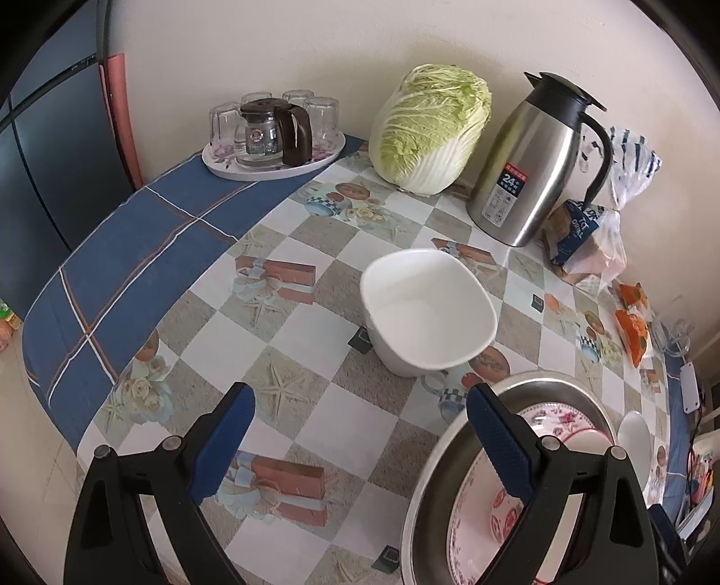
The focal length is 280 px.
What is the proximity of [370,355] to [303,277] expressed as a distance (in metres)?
0.111

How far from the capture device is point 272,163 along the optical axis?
0.388m

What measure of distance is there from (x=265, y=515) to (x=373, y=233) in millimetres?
329

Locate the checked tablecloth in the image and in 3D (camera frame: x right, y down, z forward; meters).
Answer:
[288,342], at (-0.065, 0.031, 0.249)

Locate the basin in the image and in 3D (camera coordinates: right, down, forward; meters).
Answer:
[432,455], at (0.046, 0.092, 0.152)

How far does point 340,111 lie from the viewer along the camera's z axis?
473 millimetres

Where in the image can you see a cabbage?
[428, 131]

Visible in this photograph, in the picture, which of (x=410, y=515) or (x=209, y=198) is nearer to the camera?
(x=410, y=515)

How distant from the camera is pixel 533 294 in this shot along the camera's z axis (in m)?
0.329

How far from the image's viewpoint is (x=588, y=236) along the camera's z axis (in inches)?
11.24

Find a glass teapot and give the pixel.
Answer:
(275, 135)

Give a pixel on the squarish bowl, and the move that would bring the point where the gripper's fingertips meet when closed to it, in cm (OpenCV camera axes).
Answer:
(428, 311), offset (7.3, -3.3, 15.4)

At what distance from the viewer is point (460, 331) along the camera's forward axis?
25.0cm

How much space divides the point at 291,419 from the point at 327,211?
0.267 metres

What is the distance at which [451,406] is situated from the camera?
0.236m

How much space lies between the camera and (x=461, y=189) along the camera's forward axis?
0.454 meters

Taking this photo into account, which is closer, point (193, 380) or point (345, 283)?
point (193, 380)

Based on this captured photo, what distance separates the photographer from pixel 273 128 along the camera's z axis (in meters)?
0.345

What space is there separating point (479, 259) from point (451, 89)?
9.20 inches

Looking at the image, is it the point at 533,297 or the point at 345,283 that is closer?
the point at 345,283

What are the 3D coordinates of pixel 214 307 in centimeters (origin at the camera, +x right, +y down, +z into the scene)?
(-14.8, -0.2, 25.7)

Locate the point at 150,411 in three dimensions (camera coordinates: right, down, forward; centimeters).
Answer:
(-19.2, 9.4, 18.8)
